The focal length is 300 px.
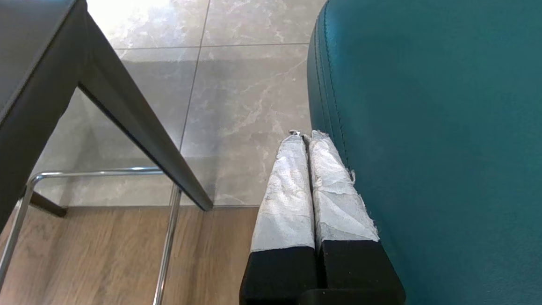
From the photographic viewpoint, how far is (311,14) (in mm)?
1224

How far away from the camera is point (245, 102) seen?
0.997 metres

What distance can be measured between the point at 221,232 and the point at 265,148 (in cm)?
27.4

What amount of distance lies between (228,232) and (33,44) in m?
0.595

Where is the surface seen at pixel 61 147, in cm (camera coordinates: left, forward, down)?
(63.0, 92.6, -1.6)

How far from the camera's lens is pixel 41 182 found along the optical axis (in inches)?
34.11

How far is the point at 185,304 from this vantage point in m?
0.700

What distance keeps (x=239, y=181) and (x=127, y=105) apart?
474 mm

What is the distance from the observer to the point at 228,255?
29.60 inches

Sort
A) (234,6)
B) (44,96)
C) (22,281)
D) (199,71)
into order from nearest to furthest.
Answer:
1. (44,96)
2. (22,281)
3. (199,71)
4. (234,6)

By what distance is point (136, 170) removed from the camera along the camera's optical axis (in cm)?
86.5

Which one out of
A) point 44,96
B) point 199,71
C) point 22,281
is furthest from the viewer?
point 199,71

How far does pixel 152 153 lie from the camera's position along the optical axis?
518 millimetres

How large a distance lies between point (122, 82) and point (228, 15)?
0.960 metres

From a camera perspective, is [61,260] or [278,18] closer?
[61,260]

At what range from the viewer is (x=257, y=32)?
1.175m

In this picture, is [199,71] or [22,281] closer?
[22,281]

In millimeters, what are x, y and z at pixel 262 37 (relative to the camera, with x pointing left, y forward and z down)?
(33, 1161, -436)

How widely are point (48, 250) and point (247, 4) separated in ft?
3.588

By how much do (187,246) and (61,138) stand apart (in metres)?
0.544

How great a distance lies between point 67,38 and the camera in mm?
289

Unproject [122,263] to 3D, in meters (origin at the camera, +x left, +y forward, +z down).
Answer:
(0.365, 0.746, 0.272)

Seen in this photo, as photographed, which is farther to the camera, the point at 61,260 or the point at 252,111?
the point at 252,111
